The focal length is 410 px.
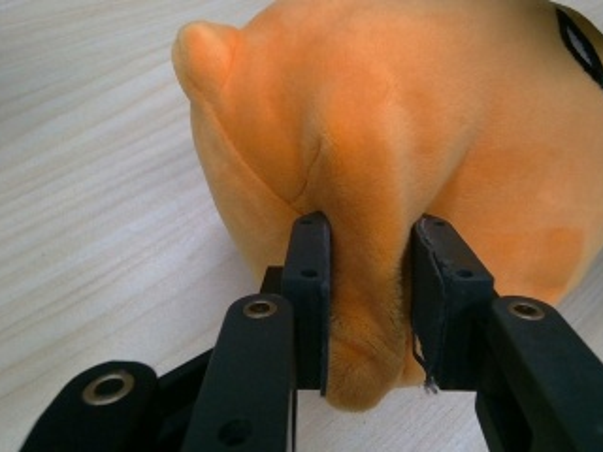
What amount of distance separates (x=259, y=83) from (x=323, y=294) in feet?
0.184

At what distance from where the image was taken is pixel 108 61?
0.721ft

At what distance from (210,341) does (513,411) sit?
0.120 meters

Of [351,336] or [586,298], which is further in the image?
[586,298]

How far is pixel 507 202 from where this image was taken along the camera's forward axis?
0.312 feet

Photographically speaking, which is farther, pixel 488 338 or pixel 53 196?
pixel 53 196

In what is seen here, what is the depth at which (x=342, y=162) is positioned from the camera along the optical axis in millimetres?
88

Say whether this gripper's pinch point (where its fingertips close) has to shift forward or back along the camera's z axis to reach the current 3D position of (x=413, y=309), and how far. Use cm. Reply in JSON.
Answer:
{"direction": "back", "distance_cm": 2.3}

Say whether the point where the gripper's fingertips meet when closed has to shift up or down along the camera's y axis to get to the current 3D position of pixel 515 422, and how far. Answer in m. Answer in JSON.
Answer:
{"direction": "down", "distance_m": 0.024}

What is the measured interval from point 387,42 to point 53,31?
20.2 centimetres

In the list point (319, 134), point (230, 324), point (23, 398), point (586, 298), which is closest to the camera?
point (230, 324)

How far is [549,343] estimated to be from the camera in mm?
60

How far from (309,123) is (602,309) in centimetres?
17.3

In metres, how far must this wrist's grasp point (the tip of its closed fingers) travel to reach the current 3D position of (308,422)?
0.077

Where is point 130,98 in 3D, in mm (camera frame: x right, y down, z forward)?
(-84, -63, 210)

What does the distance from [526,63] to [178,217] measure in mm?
144

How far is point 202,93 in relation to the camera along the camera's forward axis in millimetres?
107

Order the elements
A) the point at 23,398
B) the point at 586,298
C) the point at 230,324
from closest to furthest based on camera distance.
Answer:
the point at 230,324
the point at 23,398
the point at 586,298

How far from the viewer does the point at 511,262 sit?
9.9cm

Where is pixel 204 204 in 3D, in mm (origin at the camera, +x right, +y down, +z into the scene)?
(-43, -10, 187)

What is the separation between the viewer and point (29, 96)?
0.673 feet

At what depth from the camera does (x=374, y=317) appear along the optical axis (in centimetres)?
9.2

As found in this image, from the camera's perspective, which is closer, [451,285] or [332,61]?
[451,285]

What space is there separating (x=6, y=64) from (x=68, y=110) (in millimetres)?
43

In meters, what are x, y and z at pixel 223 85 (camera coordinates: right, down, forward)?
(-0.020, -0.036, 0.106)

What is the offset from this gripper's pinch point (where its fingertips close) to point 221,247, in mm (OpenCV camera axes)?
(-52, 2, 66)

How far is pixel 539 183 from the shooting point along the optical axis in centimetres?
9.4
